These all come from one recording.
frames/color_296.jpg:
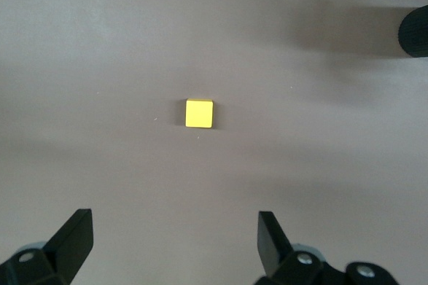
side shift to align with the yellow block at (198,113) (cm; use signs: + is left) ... -2
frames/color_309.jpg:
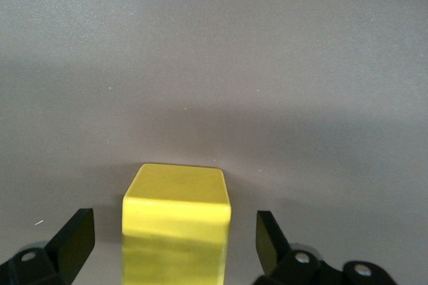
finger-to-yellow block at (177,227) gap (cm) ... 3
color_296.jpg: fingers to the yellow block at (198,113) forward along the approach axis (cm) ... 38
